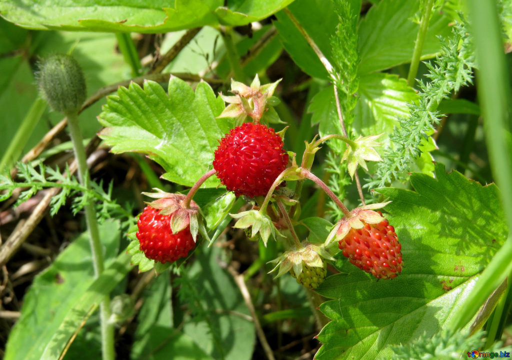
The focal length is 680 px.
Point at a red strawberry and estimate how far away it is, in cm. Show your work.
Location: (250, 160)
Edges: (230, 190), (270, 128)
Size in the image = √((270 − 230)² + (190 − 128)²) = 74 px
Actual size ≈ 1.3 cm
Distance from the camera = focal length × actual size / size in the image = 680 × 1.3 / 74 = 11.9 cm
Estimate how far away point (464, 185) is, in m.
0.132
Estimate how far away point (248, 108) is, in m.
0.132
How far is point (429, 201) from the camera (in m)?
0.131
